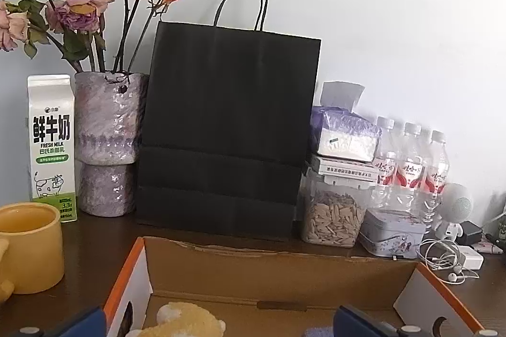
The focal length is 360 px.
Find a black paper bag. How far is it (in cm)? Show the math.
Pixel: (227, 127)
Edge pixels: (147, 94), (310, 114)
Size in pixels = √((310 - 147)² + (114 - 94)²) = 164 px
Real size ≈ 24.8 cm
Depth = focal length · real size / size in pixels = 360 · 24.8 / 164 = 54.4 cm
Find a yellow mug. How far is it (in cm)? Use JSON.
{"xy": [24, 251], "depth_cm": 33.2}
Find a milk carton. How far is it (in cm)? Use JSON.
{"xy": [50, 146], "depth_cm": 48.4}
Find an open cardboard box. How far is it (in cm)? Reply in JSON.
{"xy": [270, 270], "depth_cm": 38.0}
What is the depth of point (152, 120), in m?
0.53
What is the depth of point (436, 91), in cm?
58.5
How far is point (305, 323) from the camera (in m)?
0.37
